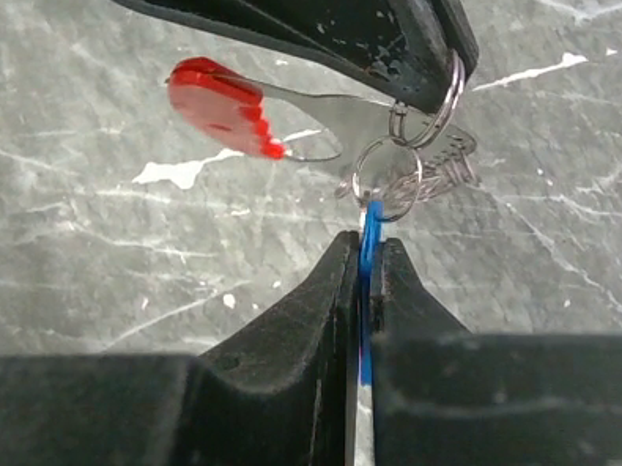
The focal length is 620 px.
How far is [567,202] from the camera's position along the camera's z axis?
421mm

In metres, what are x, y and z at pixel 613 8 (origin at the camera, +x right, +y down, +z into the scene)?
(0.234, -0.174, 0.441)

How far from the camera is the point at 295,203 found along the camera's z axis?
1.278 feet

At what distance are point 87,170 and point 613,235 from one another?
35.1cm

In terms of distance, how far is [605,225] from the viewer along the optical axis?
0.424m

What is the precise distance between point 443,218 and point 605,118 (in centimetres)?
15.3

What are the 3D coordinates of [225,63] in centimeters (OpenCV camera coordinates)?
(-5.3, -10.6, 38.8)

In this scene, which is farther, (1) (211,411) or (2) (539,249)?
(2) (539,249)

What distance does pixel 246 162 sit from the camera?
0.386m

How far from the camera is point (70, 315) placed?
365 mm

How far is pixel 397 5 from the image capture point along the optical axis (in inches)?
4.47

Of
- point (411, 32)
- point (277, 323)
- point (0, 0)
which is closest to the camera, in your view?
point (277, 323)

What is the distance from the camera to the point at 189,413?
3.5 centimetres

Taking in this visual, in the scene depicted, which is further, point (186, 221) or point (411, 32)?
point (186, 221)

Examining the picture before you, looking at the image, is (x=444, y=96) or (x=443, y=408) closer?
(x=443, y=408)

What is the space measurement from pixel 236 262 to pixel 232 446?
0.340 metres

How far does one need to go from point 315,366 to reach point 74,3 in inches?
14.50

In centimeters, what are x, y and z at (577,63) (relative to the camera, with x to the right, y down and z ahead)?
(19.8, -12.5, 43.1)

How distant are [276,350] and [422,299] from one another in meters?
0.028

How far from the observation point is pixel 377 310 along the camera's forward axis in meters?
0.097

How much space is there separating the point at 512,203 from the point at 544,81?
0.315ft

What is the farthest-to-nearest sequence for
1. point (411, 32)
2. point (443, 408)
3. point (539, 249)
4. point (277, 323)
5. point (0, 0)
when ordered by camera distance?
point (539, 249), point (0, 0), point (411, 32), point (277, 323), point (443, 408)

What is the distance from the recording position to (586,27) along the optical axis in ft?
1.427
